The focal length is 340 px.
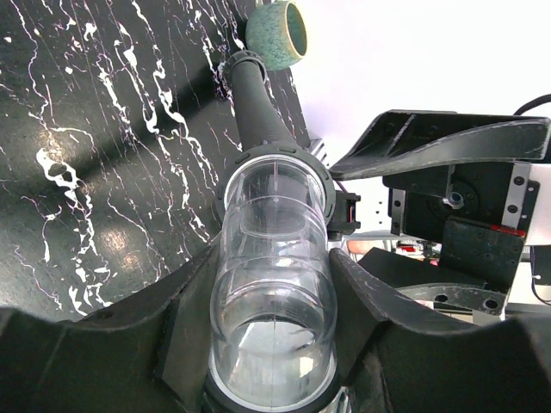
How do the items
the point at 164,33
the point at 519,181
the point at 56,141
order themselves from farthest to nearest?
1. the point at 164,33
2. the point at 56,141
3. the point at 519,181

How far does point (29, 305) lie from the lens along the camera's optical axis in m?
0.278

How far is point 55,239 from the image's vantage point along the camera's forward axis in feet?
0.979

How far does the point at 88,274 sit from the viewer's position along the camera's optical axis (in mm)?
323

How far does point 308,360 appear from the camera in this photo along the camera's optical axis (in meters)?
0.106

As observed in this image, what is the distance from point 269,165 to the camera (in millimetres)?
175

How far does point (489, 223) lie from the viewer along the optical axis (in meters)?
0.236

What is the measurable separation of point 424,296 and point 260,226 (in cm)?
16.8

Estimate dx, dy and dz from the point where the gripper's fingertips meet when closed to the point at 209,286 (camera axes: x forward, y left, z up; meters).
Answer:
(-0.019, 0.024, -0.011)

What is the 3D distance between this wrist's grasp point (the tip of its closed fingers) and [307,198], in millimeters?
31

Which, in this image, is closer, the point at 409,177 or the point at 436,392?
the point at 436,392

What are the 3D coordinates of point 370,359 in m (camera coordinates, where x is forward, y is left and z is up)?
(0.088, -0.025, -0.039)

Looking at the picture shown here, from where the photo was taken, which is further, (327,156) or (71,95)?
(327,156)

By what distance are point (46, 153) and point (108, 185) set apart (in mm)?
64

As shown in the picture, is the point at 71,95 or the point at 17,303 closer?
the point at 17,303

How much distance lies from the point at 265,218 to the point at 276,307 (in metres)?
0.043

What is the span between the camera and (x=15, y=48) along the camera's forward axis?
0.913 feet

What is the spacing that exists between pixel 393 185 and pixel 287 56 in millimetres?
397

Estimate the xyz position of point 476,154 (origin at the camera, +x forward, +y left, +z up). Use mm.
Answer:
(195, -117, 32)

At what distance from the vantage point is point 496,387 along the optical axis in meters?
0.044

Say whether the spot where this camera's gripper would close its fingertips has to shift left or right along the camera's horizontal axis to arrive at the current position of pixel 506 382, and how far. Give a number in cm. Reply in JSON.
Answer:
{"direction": "right", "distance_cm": 3.1}

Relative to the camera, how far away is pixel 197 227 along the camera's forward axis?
460 mm

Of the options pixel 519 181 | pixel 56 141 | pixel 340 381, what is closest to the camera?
pixel 340 381

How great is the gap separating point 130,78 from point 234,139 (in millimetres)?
198

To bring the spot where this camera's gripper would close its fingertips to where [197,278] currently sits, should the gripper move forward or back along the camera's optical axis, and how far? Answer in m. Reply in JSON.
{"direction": "back", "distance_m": 0.040}

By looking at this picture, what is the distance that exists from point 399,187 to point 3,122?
0.320 metres

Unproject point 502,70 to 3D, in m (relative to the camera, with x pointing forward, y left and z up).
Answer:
(0.641, -0.436, 0.270)
